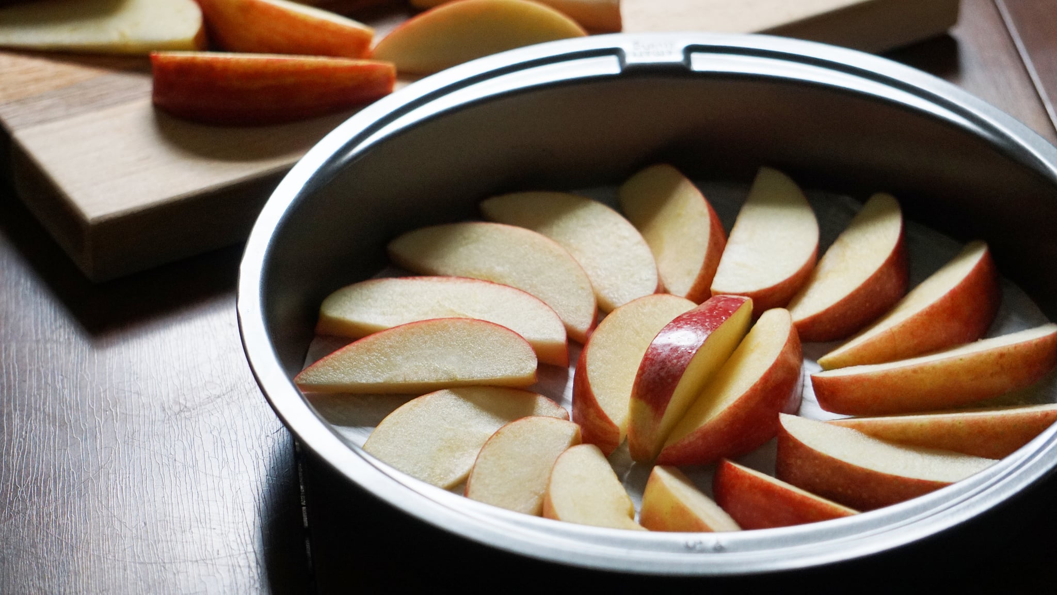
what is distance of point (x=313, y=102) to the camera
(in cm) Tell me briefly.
The distance between the lens and point (x=313, y=102) is 44.9cm.
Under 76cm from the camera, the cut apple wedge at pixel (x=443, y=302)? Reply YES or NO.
YES
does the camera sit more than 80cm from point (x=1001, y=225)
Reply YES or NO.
NO
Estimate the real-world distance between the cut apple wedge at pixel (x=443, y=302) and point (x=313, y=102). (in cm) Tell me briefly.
distance from the cut apple wedge at pixel (x=443, y=302) to point (x=313, y=102) is roughly 9.6cm
